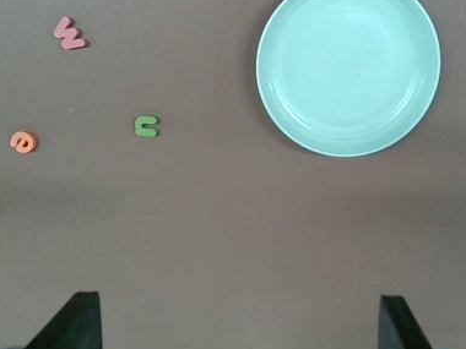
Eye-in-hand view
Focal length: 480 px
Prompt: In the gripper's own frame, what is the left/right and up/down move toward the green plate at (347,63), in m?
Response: 0.094 meters to the right, 0.096 meters up.

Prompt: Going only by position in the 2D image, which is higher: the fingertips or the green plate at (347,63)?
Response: The green plate at (347,63).

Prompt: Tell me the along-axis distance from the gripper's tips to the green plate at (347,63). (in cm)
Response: About 37.5 centimeters.

